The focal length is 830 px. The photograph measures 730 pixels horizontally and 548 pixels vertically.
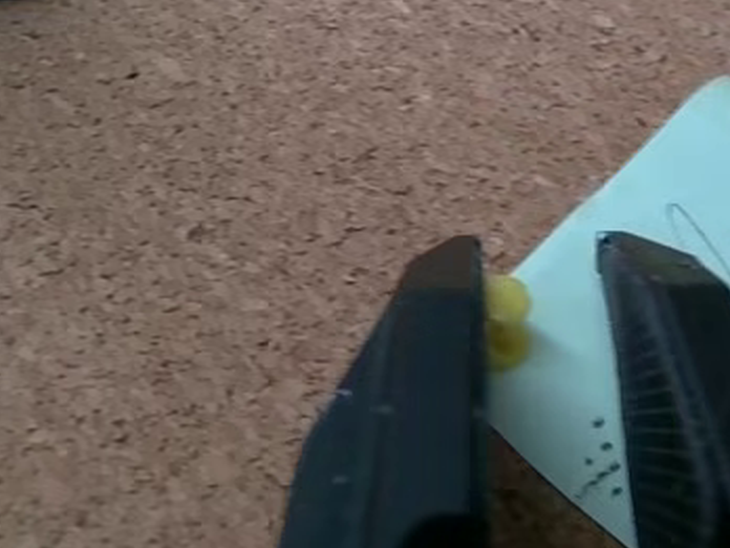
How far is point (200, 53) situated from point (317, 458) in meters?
0.092

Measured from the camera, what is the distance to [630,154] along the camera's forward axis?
0.402 feet

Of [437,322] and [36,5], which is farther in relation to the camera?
[36,5]

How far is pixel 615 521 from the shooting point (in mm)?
93

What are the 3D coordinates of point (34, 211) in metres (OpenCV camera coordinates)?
(-0.047, -0.009, 0.123)

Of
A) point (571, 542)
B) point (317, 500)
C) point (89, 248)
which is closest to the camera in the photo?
point (317, 500)

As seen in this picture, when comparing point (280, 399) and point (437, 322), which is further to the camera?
point (280, 399)

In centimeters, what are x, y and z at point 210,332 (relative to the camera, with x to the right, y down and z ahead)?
(-1.9, 0.7, 11.0)

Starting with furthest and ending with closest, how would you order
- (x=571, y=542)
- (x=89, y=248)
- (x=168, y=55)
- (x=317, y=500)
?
(x=168, y=55) → (x=89, y=248) → (x=571, y=542) → (x=317, y=500)

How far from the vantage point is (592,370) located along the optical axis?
0.103 m

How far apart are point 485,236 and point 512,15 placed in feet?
0.159

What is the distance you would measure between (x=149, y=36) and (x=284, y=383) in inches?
2.77

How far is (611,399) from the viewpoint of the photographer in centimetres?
10.1

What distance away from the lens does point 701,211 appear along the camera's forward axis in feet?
0.376

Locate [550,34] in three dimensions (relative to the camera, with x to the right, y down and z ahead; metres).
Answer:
(0.032, -0.042, 0.138)

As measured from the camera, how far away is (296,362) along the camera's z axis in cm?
10.7

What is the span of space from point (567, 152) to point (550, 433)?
4.6 cm

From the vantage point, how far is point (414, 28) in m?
0.140

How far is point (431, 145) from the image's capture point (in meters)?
0.125

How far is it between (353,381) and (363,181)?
0.176 ft

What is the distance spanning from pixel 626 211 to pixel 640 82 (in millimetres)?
28

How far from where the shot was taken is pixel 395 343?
7.5 cm

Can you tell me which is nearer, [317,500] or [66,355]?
[317,500]
